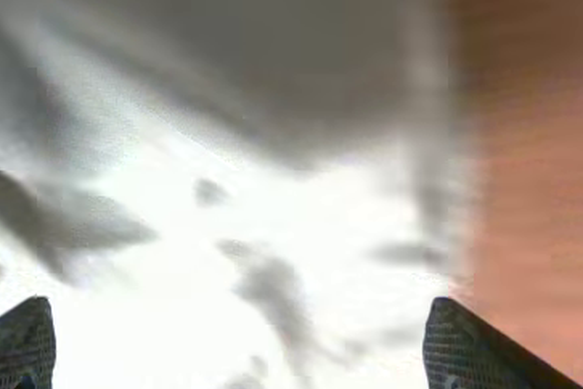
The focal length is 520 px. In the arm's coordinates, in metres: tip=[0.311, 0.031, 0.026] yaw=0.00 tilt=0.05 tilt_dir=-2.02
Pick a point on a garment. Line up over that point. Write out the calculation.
Garment: at (90, 76)
Where the gripper would land: (241, 215)
Gap right in the image: about -0.033 m
Gap up in the image: about 0.036 m
Image right, in the arm's axes = (cos(yaw), sin(yaw)) = (cos(0.00), sin(0.00)) = (1.000, 0.000)
Image up, in the arm's axes = (-sin(yaw), cos(yaw)) = (0.000, 1.000)
Move = gap right * image right + gap up * image up = -0.033 * (1.000, 0.000) + 0.036 * (0.000, 1.000) = (-0.033, 0.036) m
Goal = tip + move = (0.311, 0.031) + (-0.033, 0.036) = (0.278, 0.067) m
Length of the move = sqrt((-0.033)^2 + 0.036^2) = 0.049 m
Lined up before moving (within 0.02 m)? 0.049 >= 0.02, so no
